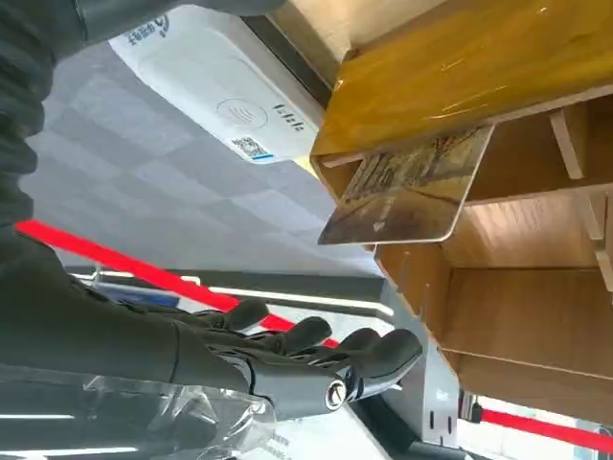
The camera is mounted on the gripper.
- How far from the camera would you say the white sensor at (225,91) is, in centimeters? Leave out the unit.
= 21.1
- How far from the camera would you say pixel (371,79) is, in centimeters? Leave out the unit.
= 18.3
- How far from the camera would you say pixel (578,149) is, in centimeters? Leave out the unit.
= 12.8
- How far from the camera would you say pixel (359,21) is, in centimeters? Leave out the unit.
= 19.1
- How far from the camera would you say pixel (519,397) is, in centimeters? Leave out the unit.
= 22.1
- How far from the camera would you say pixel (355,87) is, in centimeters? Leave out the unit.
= 18.8
